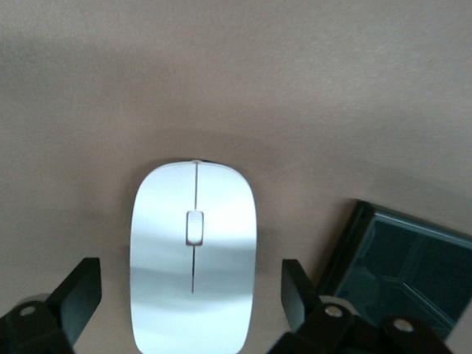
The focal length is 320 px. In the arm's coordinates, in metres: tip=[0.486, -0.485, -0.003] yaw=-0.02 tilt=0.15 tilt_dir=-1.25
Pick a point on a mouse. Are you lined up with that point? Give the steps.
Mouse: pixel (193, 232)
Where the gripper would land: (191, 280)
Error right in the image ~ 0.002 m
Error up in the image ~ 0.037 m
Image right, in the arm's axes = (cos(yaw), sin(yaw)) = (cos(-0.02), sin(-0.02)) = (1.000, -0.020)
Image up, in the arm's axes = (-sin(yaw), cos(yaw)) = (0.020, 1.000)
Move = error right * image right + error up * image up = 0.002 * (1.000, -0.020) + 0.037 * (0.020, 1.000) = (0.003, 0.037) m
New position = tip + move = (0.486, -0.485) + (0.003, 0.037) = (0.489, -0.448) m
Length of the move = sqrt(0.003**2 + 0.037**2) = 0.037 m
Lined up (within 0.02 m)? 0.037 >= 0.02, so no
